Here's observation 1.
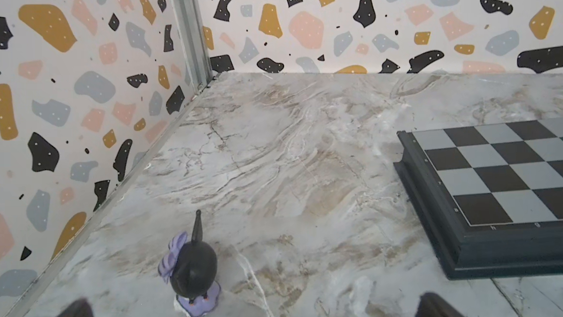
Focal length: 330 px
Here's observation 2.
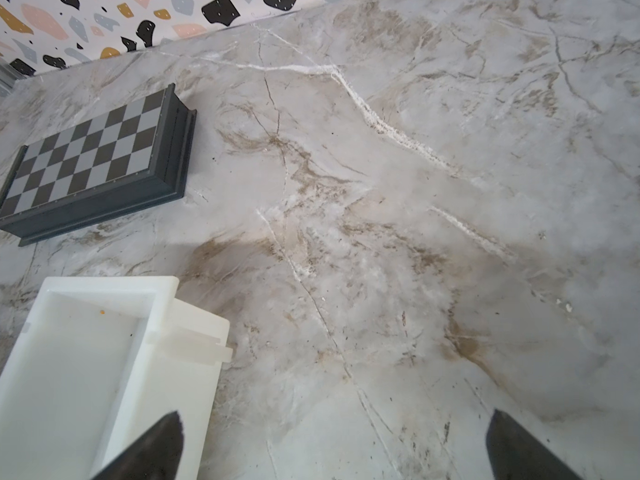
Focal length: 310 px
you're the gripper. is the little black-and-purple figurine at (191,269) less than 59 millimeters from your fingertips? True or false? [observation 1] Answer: False
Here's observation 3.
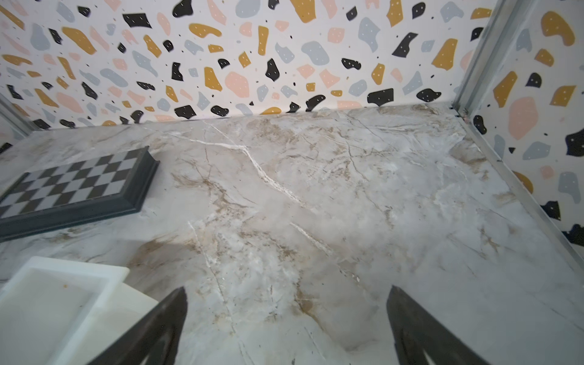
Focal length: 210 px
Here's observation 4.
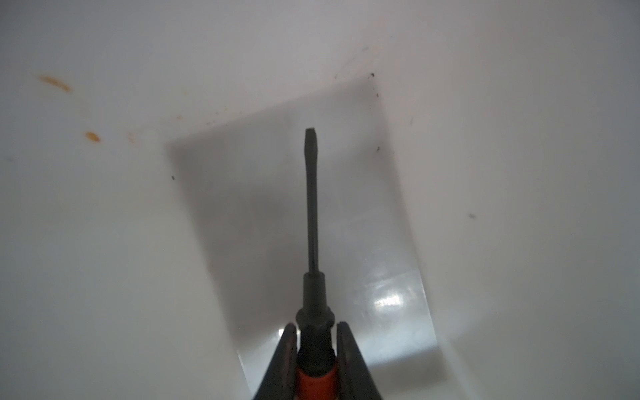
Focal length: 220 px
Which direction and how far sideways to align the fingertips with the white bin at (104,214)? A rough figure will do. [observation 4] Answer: 94 millimeters to the left
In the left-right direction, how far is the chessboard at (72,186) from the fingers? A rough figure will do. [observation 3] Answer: 361 millimeters to the left
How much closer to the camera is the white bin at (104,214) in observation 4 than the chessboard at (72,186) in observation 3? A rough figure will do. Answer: 247 millimeters
